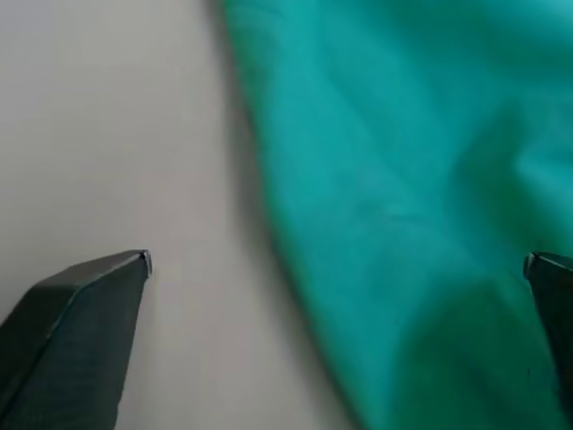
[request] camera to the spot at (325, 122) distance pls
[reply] 113 millimetres
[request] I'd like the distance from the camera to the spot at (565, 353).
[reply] 84 millimetres
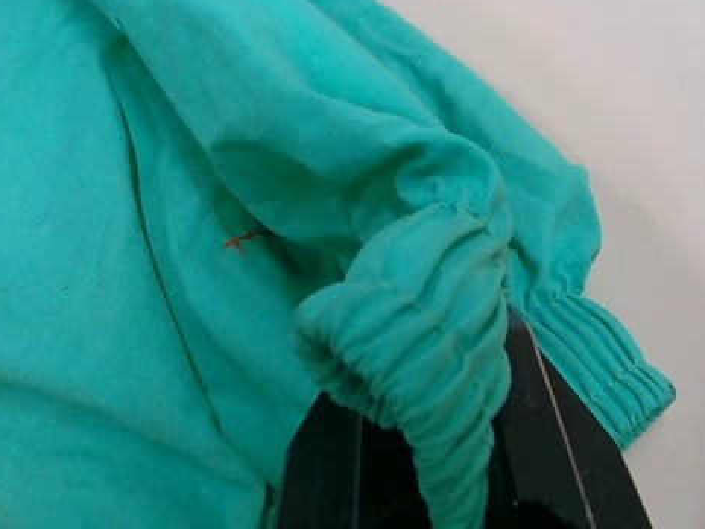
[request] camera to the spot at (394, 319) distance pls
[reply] 58 millimetres
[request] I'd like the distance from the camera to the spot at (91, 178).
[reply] 152 millimetres
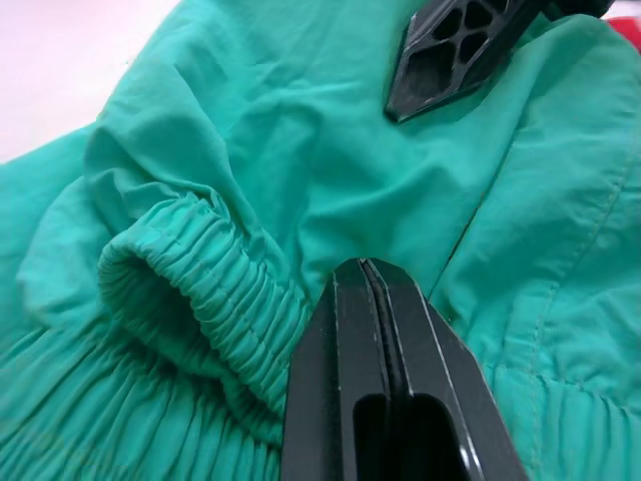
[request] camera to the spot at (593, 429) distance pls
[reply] 73 millimetres
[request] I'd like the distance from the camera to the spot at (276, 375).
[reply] 77 millimetres
